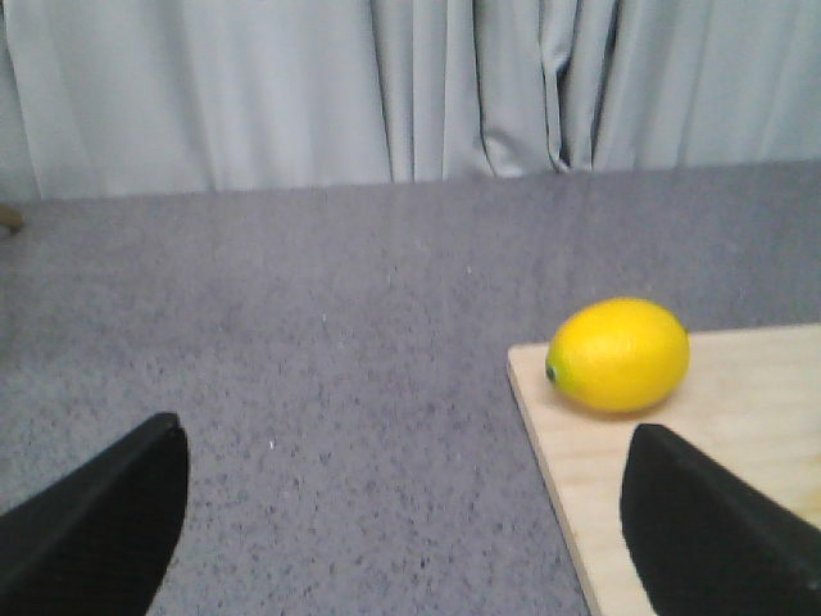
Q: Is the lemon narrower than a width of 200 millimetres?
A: Yep.
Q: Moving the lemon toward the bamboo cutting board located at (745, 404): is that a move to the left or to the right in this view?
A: right
